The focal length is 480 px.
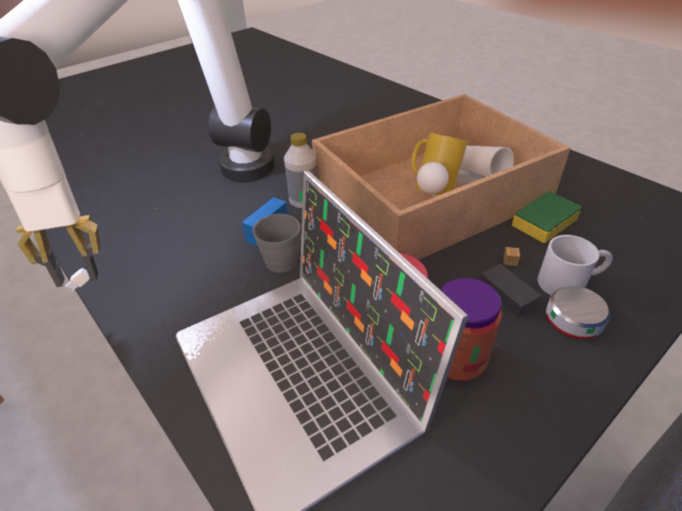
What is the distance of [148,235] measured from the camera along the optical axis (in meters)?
0.94

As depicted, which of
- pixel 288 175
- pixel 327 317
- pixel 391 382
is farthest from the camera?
pixel 288 175

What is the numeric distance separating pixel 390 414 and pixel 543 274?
363 millimetres

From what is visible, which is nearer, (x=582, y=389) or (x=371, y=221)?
(x=582, y=389)

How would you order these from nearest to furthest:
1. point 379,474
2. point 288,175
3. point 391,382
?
point 379,474, point 391,382, point 288,175

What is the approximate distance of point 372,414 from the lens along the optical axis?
0.62 metres

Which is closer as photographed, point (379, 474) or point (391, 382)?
point (379, 474)

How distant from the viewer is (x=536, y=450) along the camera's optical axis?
0.59 m

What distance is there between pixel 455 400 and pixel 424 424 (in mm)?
72

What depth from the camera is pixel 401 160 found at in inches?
43.54

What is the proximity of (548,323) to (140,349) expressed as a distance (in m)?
0.63

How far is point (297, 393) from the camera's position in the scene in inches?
25.52

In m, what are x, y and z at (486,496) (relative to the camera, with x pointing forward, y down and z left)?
(0.553, 0.281, -0.169)

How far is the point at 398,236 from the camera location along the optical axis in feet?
2.60

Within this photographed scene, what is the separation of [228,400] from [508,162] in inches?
27.98

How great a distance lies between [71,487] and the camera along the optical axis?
1.50 meters

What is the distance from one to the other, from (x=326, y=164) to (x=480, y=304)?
0.46 m

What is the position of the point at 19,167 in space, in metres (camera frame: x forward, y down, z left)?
(0.578, -0.107, 0.391)

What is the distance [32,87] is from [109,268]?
392mm

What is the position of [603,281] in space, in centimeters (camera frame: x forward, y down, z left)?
(80.6, 4.4, -44.4)

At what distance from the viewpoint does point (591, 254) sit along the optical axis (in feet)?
2.52

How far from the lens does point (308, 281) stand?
790 mm

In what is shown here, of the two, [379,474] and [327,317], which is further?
[327,317]
